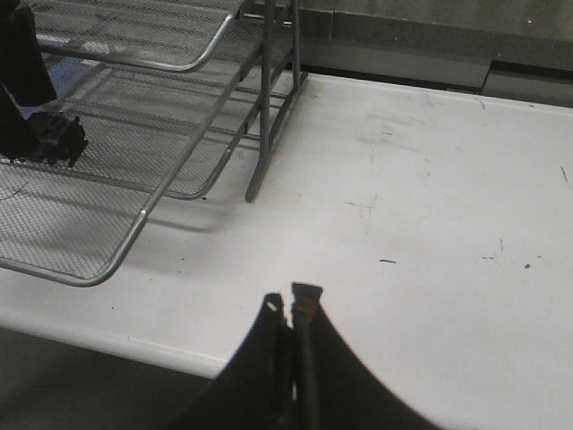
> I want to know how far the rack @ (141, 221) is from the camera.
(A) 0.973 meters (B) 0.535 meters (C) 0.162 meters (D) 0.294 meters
D
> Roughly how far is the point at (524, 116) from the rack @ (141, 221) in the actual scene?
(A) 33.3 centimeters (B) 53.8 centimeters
B
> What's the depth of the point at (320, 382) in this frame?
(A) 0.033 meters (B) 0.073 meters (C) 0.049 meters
B
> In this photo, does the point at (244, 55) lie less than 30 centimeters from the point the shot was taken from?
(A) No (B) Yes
A
